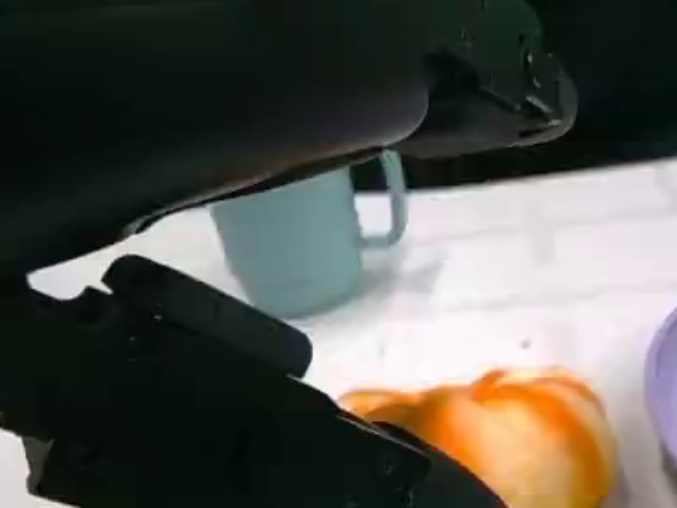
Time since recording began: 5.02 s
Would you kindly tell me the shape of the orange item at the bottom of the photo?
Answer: It is rounded and bulging, with shallow grooves.
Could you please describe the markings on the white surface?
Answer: Faint, pale grey lines
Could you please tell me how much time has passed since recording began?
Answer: 5.02 s
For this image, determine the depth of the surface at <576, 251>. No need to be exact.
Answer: ~41 centimetres
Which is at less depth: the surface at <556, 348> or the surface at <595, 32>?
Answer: the surface at <556, 348>
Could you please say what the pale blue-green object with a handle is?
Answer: A mug
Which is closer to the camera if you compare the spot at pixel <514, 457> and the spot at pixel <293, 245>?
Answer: the spot at pixel <514, 457>
